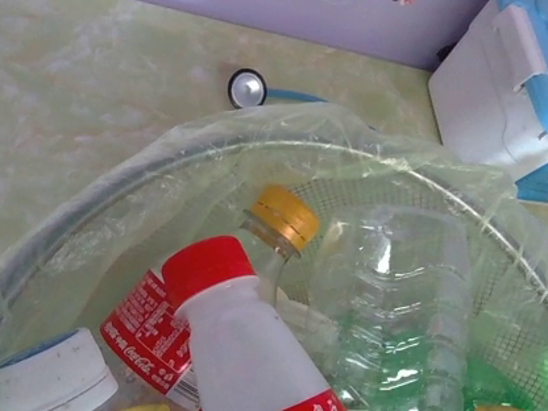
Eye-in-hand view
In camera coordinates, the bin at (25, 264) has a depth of 15 cm.
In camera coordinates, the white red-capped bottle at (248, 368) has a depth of 16 cm.
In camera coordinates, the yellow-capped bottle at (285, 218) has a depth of 22 cm.
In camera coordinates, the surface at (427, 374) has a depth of 20 cm.
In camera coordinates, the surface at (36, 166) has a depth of 46 cm.
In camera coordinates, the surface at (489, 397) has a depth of 24 cm.
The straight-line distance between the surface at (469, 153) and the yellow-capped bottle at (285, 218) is 47 cm.
